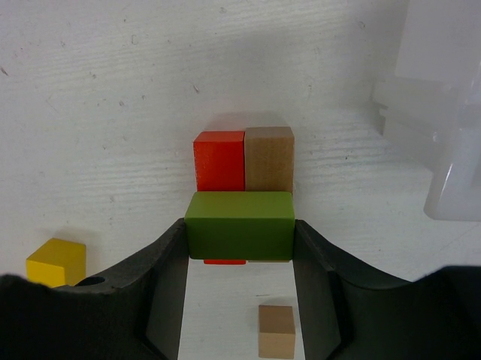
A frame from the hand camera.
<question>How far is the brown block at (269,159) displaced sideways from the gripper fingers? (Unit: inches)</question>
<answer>right by 0.5 inches</answer>
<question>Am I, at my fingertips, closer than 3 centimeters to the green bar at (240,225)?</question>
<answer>yes</answer>
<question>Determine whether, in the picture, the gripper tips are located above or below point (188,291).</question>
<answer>above</answer>
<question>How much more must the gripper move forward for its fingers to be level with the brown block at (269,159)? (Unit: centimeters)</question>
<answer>2.3 centimeters</answer>
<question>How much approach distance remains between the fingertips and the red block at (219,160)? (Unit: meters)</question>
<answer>0.023 meters</answer>
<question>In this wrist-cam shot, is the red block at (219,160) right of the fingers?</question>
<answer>no</answer>
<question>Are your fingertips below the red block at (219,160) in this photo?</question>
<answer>yes</answer>
